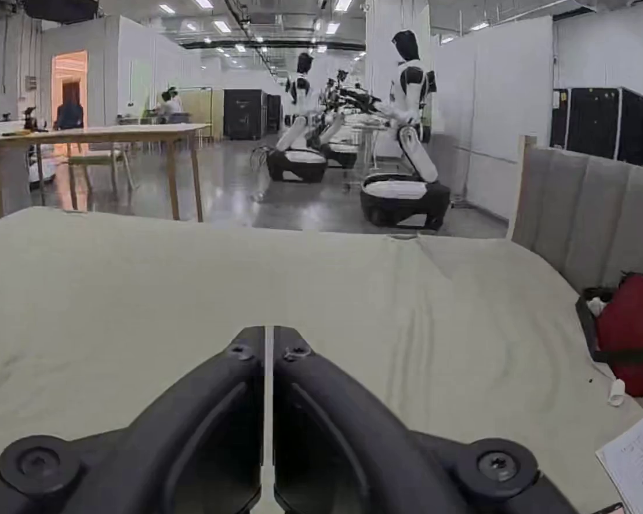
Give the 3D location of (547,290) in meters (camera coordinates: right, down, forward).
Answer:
(0.595, 0.113, 0.754)

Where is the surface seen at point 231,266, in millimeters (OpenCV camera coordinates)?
(-230, 28, 832)

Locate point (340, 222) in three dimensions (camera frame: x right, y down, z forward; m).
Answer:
(0.155, -0.269, 2.625)

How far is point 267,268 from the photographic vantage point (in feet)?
2.771

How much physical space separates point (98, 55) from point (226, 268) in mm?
7276

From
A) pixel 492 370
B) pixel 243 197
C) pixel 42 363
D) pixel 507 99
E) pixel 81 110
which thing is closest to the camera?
pixel 42 363

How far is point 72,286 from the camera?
2.017 feet

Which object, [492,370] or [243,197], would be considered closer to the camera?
[492,370]

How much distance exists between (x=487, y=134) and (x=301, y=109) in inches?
80.07

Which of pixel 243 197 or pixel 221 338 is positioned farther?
pixel 243 197

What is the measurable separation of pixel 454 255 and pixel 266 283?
0.579 m

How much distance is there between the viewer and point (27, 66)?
14.140 feet

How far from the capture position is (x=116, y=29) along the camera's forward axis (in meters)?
4.695

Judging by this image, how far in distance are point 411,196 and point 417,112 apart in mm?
615

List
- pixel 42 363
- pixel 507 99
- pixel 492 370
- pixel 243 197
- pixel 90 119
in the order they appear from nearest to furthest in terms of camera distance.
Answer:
pixel 42 363 → pixel 492 370 → pixel 507 99 → pixel 243 197 → pixel 90 119

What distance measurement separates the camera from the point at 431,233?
2.489 meters

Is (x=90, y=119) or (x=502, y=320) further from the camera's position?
(x=90, y=119)

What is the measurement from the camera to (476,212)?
300.0cm

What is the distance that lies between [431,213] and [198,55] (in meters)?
7.568

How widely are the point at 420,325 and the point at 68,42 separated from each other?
8360 millimetres

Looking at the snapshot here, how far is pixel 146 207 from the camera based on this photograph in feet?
8.783

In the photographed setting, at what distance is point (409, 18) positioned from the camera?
4647mm

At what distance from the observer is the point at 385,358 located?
559 mm
